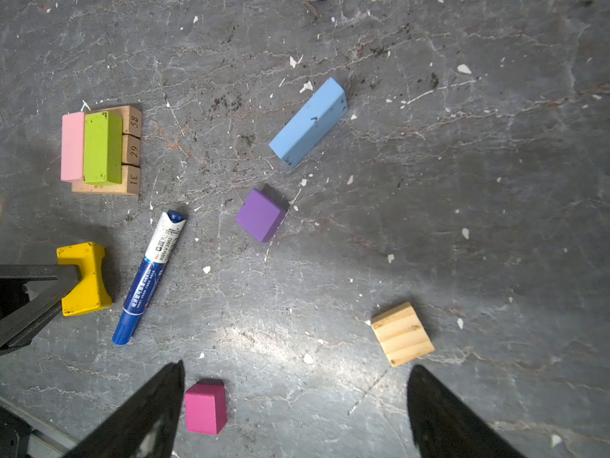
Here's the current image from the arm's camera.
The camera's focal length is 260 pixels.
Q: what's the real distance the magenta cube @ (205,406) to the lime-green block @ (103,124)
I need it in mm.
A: 246
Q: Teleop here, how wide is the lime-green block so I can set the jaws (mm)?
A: 32
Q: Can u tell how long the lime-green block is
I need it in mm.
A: 63
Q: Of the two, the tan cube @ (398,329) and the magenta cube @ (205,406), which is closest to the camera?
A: tan cube
